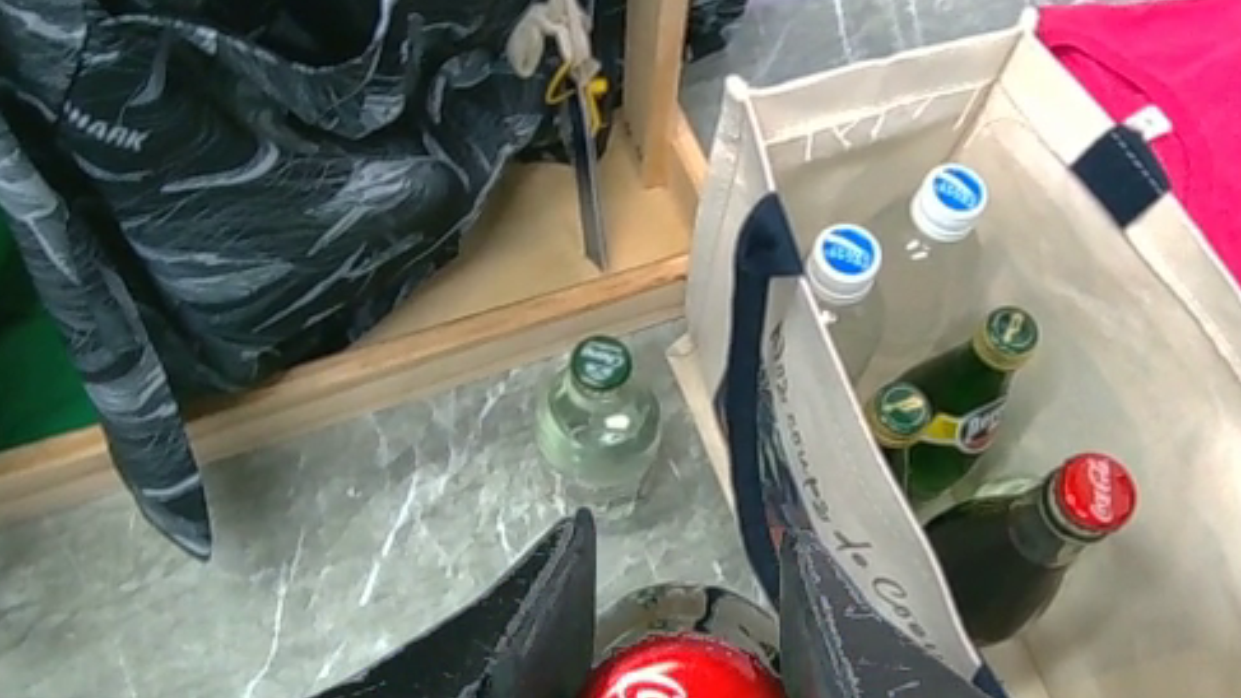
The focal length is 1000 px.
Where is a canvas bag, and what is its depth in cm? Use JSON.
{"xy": [1234, 599], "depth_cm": 43.4}
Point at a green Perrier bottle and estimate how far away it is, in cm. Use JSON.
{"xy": [961, 383], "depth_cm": 49.8}
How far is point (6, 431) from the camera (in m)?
0.54
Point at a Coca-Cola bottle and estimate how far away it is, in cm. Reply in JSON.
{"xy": [1007, 543], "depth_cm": 37.4}
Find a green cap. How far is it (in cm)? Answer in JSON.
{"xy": [1007, 334], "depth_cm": 46.2}
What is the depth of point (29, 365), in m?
0.55
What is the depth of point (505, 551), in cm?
57.9
